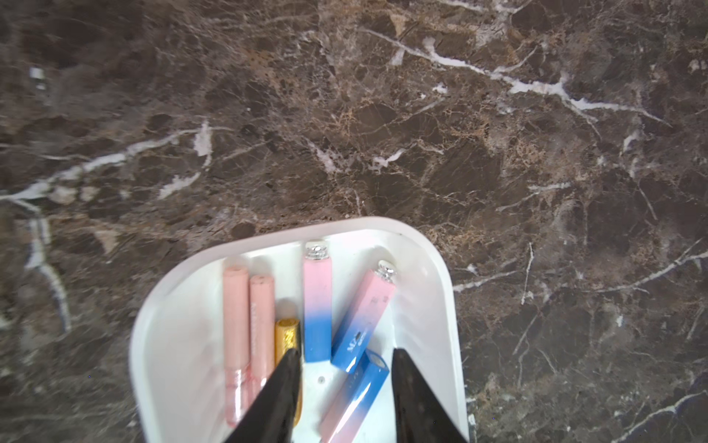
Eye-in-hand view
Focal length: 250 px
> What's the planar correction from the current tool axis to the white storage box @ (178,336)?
9.4 centimeters left and 2.8 centimeters down.
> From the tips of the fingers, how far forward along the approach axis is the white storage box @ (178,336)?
Approximately 3.4 centimeters.
